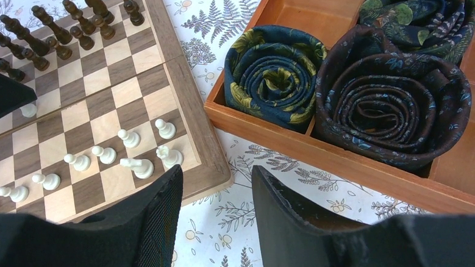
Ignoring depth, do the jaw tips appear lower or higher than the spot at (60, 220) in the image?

higher

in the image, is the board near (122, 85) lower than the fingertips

no

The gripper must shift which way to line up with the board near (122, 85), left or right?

left

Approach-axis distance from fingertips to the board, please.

around 14.4 centimeters

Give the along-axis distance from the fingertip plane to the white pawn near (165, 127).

around 7.8 centimeters

